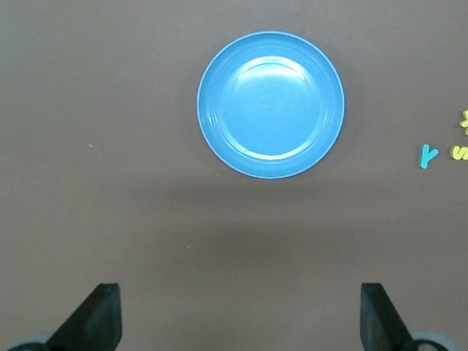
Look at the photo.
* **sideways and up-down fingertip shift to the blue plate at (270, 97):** 1.3cm right / 8.3cm up
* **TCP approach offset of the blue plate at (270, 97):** 40.4cm
